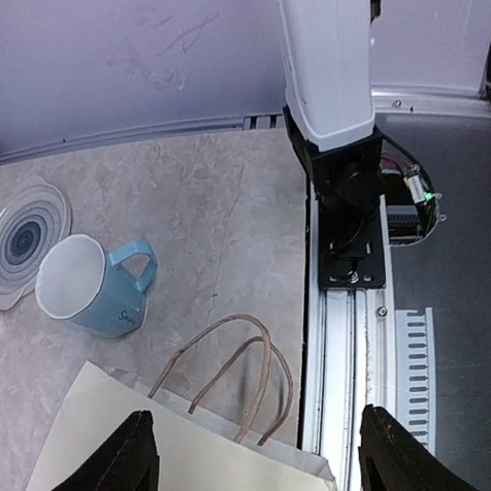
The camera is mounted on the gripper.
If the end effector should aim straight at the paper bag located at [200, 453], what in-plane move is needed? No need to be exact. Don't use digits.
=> Left by four centimetres and down by thirteen centimetres
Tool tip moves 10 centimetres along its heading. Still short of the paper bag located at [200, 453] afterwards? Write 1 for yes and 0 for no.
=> 0
